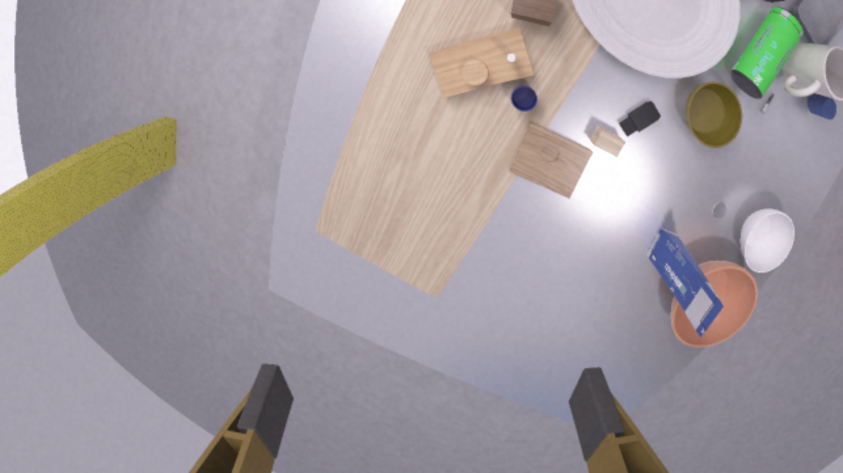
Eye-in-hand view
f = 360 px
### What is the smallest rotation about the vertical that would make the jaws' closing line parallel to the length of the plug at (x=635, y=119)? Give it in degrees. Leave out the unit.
43

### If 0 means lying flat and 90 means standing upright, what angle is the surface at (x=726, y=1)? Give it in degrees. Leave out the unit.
27

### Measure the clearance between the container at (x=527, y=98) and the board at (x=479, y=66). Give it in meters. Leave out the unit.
0.009

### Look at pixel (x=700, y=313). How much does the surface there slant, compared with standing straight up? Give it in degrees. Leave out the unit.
10

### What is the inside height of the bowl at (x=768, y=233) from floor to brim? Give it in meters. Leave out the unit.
0.045

